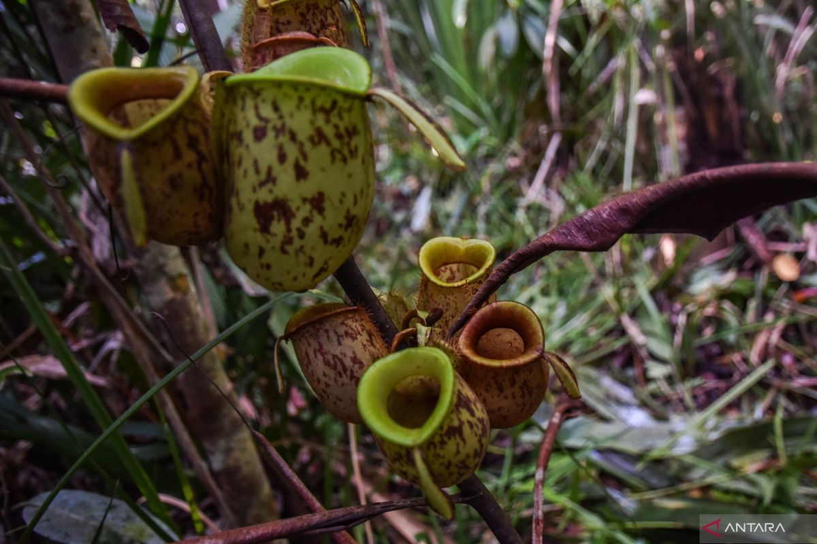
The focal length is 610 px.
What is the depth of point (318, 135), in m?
0.20
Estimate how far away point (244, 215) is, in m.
0.20
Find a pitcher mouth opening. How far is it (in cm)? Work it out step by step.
Position in the image: (131, 98)
Edges: (71, 109), (197, 87)
Size in the image = √((197 - 71)² + (109 - 87)²) = 128 px
Actual size ≈ 4.1 cm
Distance = focal length × actual size / size in the image = 610 × 4.1 / 128 = 19.5 cm
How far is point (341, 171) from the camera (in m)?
0.20
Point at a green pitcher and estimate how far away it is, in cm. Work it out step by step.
Position in the image: (303, 164)
Edges: (271, 290), (332, 47)
Size in the image = √((332 - 271)² + (290 - 47)²) = 251 px
Actual size ≈ 8.1 cm
Distance = focal length × actual size / size in the image = 610 × 8.1 / 251 = 19.7 cm
